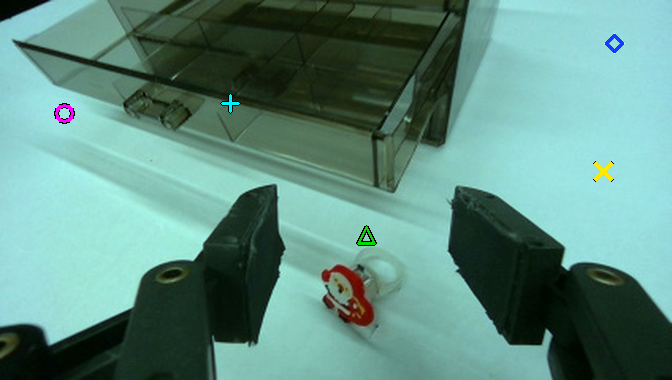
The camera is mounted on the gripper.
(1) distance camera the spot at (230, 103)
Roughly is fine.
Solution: About 135 mm
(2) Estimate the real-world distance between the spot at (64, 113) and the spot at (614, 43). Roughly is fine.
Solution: About 398 mm
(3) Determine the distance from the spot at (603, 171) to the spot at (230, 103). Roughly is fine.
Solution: About 177 mm
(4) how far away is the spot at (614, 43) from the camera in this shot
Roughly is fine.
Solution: About 235 mm
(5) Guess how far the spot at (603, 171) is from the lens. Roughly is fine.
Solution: About 167 mm
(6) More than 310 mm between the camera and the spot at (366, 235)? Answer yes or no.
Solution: No
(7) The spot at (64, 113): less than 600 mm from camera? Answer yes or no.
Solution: Yes
